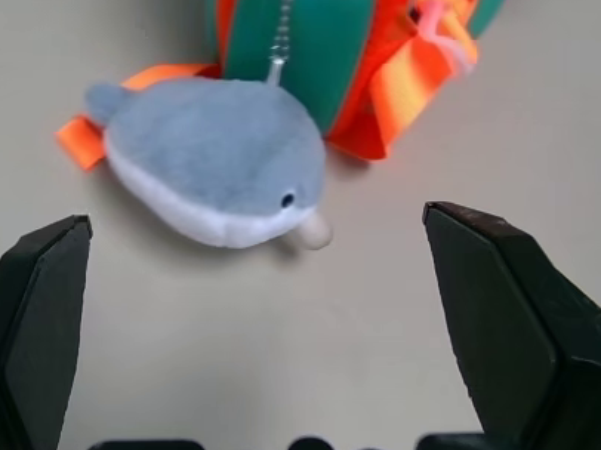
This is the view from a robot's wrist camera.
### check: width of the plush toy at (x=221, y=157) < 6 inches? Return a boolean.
True

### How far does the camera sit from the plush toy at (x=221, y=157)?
Looks like 21.1 centimeters.

